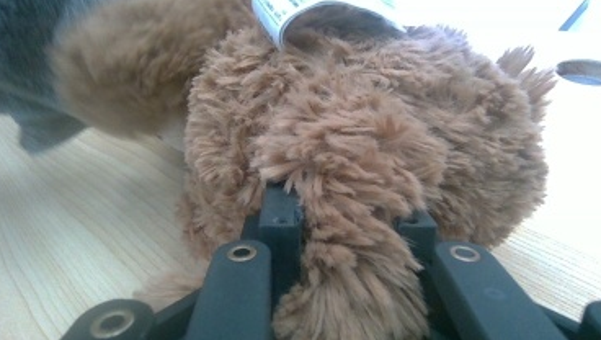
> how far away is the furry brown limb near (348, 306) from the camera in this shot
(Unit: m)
0.072
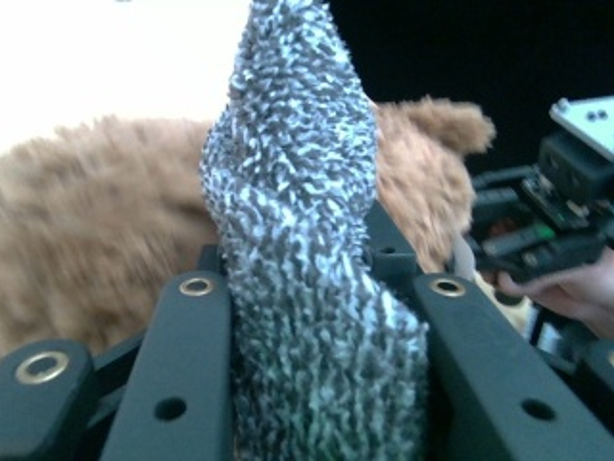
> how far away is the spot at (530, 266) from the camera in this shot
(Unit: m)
0.267
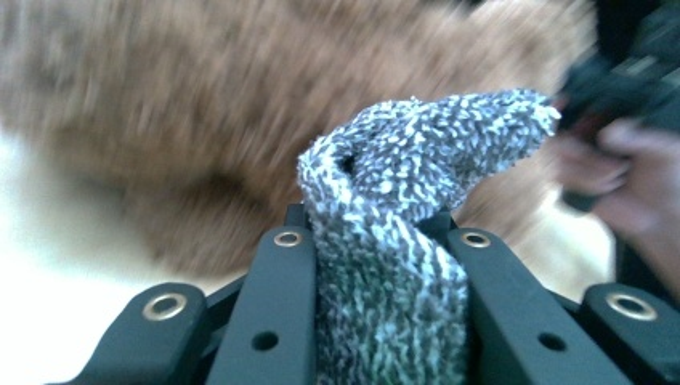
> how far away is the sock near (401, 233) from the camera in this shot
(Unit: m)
0.069
